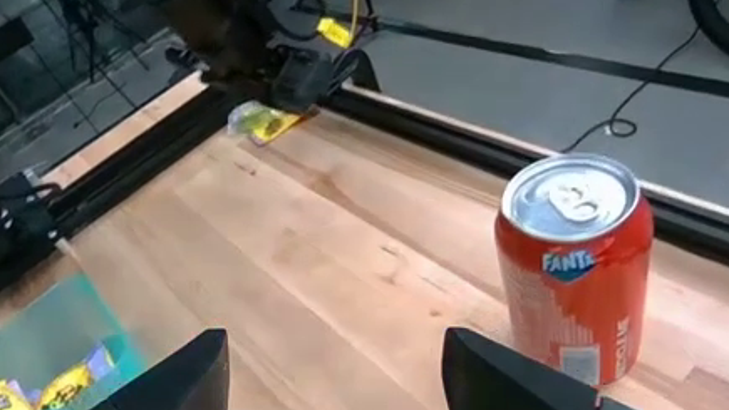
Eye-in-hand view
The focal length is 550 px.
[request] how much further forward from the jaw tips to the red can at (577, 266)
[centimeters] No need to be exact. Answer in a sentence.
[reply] Projected onto the approach axis, the distance from the fingertips to the red can at (577, 266) comes to 12 centimeters.
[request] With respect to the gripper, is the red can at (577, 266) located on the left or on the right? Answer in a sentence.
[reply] To reach the red can at (577, 266), the hand has to go right.
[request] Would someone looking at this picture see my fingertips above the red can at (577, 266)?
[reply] No.
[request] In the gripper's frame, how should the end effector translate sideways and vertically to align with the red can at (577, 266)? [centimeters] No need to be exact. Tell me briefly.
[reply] Shift 11 centimeters to the right and 3 centimeters down.
